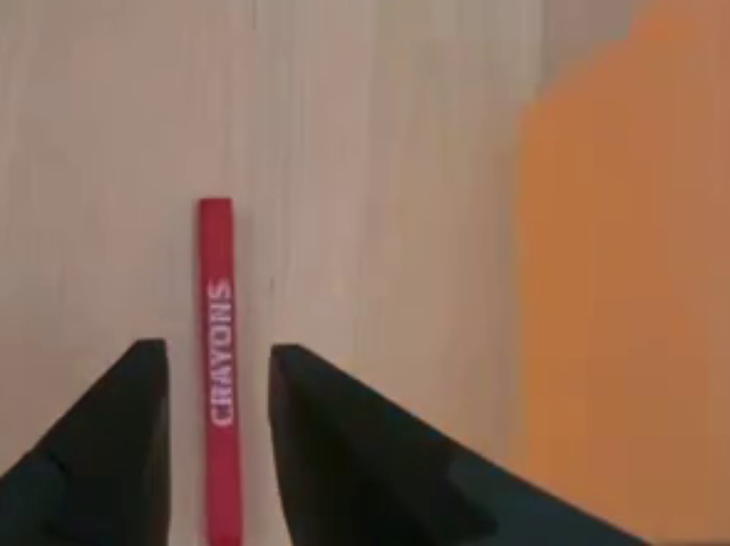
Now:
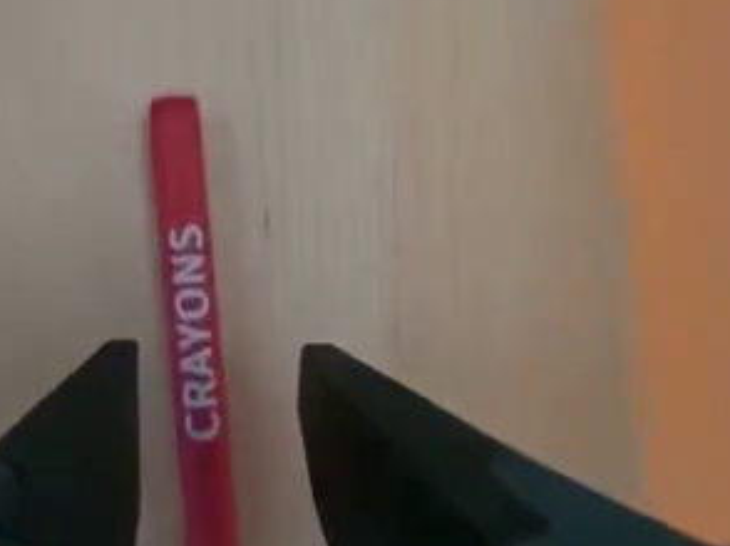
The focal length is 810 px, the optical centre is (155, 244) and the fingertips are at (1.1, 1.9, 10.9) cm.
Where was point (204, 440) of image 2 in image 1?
[223, 425]
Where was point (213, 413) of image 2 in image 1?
[230, 409]
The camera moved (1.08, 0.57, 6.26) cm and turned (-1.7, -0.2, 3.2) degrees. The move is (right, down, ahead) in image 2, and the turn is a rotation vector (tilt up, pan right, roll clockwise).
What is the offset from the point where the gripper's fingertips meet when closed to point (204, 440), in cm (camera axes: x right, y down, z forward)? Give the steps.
Same point in image 1: (223, 425)
Lens distortion: small
Corrected for the turn = (223, 425) rotated by (1.7, 0.2, -3.2) degrees = (235, 396)
Shift in y = 396 − 440 = -44 px
Pixels from centre = 396 − 244 = 152 px
Depth = (focal length × move down − pixels from centre × move ahead) / shift = (810 × 0.57 − 152 × 6.26) / (-44) = (461.7 − 951.52) / (-44) = -489.82 / (-44) = 11.1 cm
Right of the camera = (x − centre x) × depth / focal length = (204 − 155) × 11.1 / 810 = 0.7 cm
Down from the camera = (y − centre y) × depth / focal length = (440 − 244) × 11.1 / 810 = 2.7 cm
Offset = (right, down, depth) − fingertips = (0.7, 2.7, 11.1) − (1.1, 1.9, 10.9) = (-0.4, 0.8, 0.2) cm
If I closed now, would that point be between the fingertips? yes
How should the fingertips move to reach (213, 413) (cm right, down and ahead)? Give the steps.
Same point in image 1: (230, 409)
Lens distortion: small
Corrected for the turn = (230, 409) rotated by (1.7, 0.2, -3.2) degrees = (241, 380)
Shift in y = 380 − 413 = -33 px
Pixels from centre = 380 − 244 = 136 px
Depth = (focal length × move down − pixels from centre × move ahead) / shift = (810 × 0.57 − 136 × 6.26) / (-33) = (461.7 − 851.36) / (-33) = -389.66 / (-33) = 11.8 cm
Right of the camera = (x − centre x) × depth / focal length = (213 − 155) × 11.8 / 810 = 0.8 cm
Down from the camera = (y − centre y) × depth / focal length = (413 − 244) × 11.8 / 810 = 2.5 cm
Offset = (right, down, depth) − fingertips = (0.8, 2.5, 11.8) − (1.1, 1.9, 10.9) = (-0.3, 0.6, 0.9) cm
If I closed now, would that point be between the fingertips? maybe
